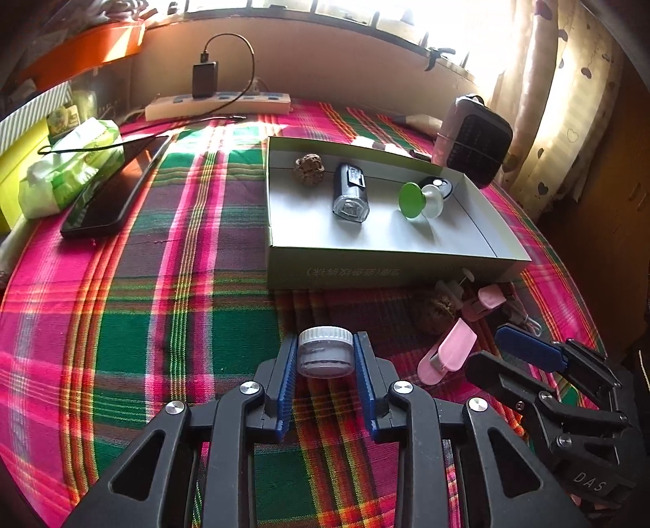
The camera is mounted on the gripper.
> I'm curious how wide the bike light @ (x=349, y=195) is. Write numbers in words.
three centimetres
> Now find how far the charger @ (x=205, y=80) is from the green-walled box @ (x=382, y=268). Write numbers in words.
forty-one centimetres
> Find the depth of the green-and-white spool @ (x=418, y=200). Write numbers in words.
twenty-one centimetres
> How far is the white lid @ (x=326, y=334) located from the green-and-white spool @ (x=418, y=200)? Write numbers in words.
sixteen centimetres
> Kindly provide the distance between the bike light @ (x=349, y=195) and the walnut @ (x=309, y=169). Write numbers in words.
four centimetres
